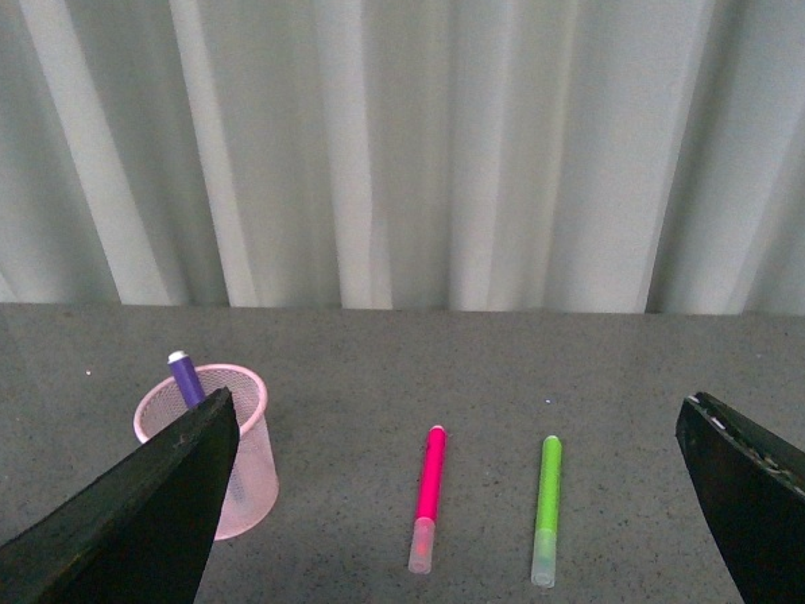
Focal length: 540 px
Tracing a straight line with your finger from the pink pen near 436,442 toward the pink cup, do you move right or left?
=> Left.
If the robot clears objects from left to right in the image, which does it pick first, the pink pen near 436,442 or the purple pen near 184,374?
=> The purple pen.
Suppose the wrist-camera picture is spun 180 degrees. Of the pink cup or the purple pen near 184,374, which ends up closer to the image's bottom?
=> The purple pen.
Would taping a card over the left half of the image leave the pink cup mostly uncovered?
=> No.
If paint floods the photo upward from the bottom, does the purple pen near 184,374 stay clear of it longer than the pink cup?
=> Yes.
